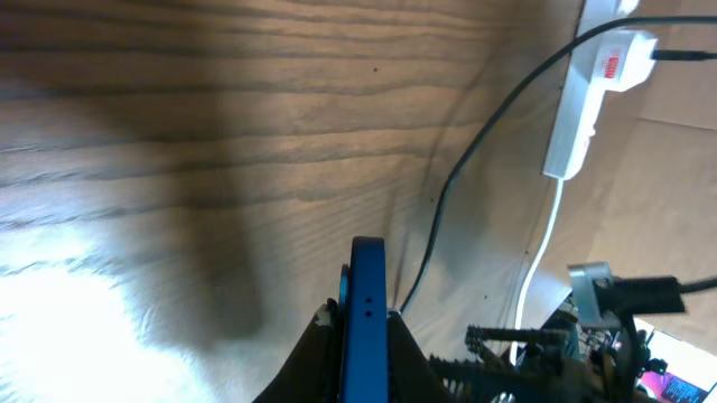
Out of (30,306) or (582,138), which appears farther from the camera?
(582,138)

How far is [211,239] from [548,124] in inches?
13.71

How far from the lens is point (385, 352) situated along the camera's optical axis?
0.230ft

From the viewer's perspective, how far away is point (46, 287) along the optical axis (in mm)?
115

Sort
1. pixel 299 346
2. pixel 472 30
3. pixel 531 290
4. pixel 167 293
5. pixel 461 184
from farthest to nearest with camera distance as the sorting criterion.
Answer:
pixel 531 290 > pixel 461 184 > pixel 472 30 > pixel 167 293 > pixel 299 346

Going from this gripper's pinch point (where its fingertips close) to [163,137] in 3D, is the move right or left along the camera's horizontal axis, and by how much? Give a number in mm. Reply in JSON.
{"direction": "left", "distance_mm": 67}

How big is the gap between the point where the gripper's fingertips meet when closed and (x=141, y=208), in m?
0.088

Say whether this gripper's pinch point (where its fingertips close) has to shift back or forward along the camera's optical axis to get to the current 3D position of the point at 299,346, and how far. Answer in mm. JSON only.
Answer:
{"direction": "back", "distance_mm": 22}

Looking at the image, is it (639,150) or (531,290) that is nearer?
(531,290)

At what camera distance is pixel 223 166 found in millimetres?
143

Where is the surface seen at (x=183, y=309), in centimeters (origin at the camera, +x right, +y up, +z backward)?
(-7.5, -4.5, -15.2)

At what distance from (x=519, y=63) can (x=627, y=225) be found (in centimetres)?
61.2

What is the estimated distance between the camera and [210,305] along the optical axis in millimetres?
160

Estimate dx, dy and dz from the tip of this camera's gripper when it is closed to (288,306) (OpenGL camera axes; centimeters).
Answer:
(-3.8, -2.2, -10.0)

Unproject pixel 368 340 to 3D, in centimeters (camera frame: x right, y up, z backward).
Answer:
(0.1, -2.7, -7.2)

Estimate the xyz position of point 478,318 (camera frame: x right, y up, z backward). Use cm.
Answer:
(13.8, -13.7, -42.5)

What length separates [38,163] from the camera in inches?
4.06

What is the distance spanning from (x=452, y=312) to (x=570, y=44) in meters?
0.278

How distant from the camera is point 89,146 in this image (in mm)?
110

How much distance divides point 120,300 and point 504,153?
297mm

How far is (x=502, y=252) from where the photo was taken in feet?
1.328

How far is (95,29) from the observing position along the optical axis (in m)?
0.102

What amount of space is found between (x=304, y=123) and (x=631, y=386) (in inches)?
9.57

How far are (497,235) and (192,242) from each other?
12.39 inches

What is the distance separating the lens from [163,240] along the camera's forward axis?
0.445 feet

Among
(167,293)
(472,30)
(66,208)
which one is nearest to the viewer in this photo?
(66,208)
